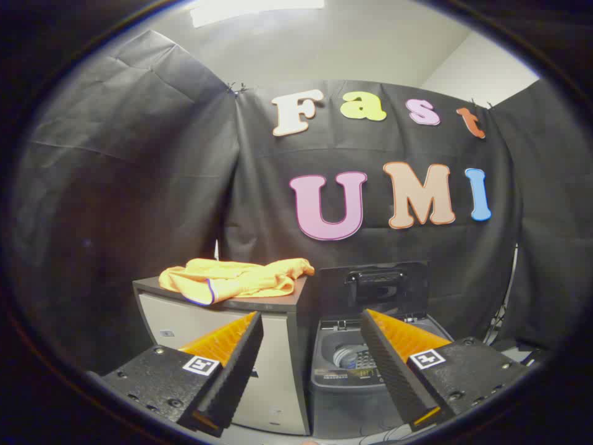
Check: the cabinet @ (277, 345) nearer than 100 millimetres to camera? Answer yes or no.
No
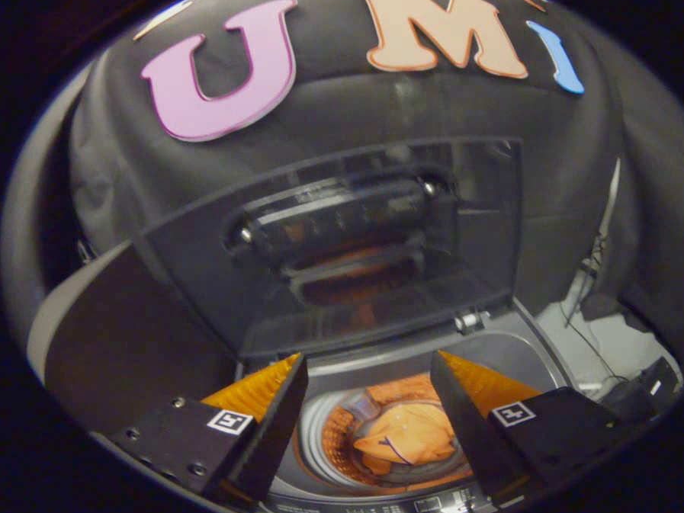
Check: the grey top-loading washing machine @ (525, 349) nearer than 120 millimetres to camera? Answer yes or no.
No
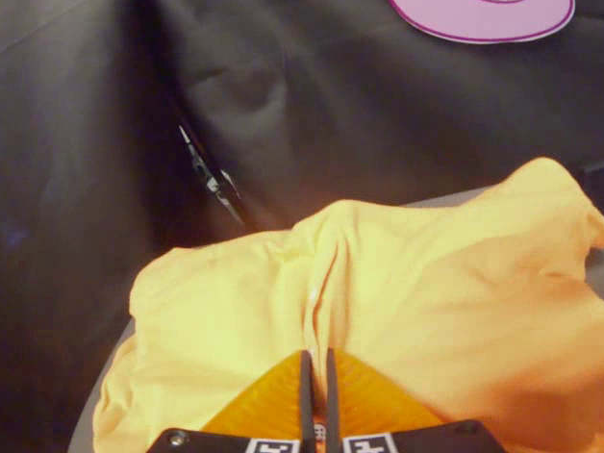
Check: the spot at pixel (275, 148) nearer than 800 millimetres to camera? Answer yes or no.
Yes
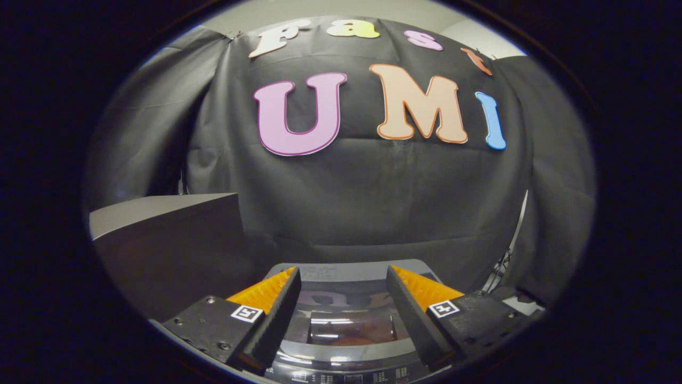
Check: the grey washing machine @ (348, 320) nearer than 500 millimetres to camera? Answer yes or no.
Yes
